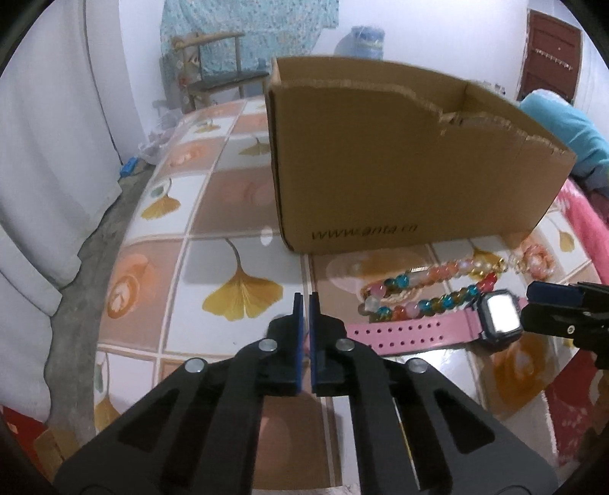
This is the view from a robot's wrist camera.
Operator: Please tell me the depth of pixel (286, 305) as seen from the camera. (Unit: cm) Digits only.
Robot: 13.9
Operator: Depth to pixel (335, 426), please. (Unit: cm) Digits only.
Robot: 9.4
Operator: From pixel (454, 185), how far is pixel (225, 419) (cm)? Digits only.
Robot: 16.5
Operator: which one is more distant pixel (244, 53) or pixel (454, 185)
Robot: pixel (244, 53)
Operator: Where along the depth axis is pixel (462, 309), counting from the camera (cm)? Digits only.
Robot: 13.3
